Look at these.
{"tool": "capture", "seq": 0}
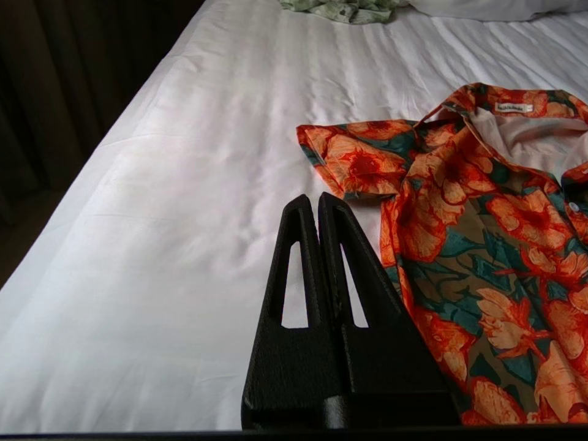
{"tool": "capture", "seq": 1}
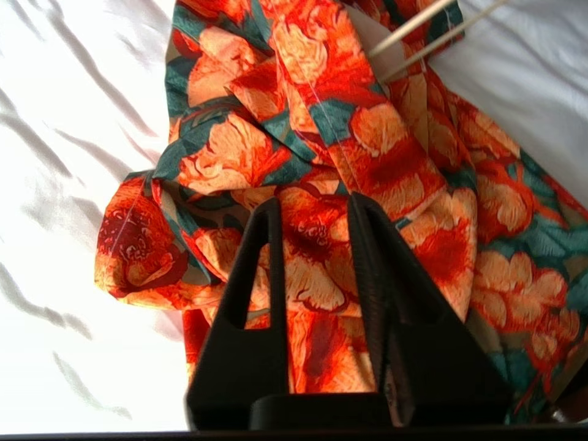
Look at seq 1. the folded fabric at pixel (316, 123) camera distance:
18.7 cm
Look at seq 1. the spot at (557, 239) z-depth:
30.0 cm
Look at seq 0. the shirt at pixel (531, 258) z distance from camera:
40.0 cm
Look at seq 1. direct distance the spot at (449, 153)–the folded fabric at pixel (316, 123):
14.2 cm
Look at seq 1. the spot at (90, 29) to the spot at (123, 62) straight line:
3.4 cm
